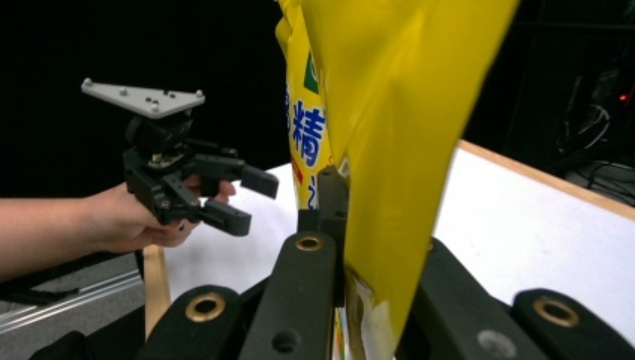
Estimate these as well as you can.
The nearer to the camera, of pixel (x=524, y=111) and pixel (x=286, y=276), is pixel (x=286, y=276).
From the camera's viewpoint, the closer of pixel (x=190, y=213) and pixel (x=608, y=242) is pixel (x=190, y=213).
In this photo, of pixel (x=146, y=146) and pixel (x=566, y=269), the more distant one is pixel (x=566, y=269).
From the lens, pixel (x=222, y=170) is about 32.7 cm away.
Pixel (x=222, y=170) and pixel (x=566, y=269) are 36.5 cm apart.
